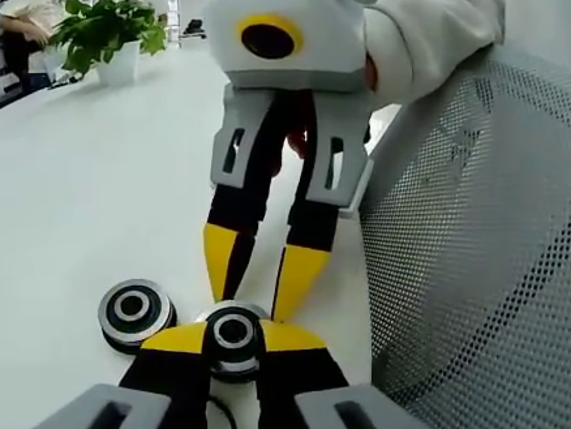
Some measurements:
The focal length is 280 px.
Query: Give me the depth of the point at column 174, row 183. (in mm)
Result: The depth is 250 mm.
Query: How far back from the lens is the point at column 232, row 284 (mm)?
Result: The depth is 149 mm.
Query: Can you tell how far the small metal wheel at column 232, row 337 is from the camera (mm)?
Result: Looks like 122 mm.
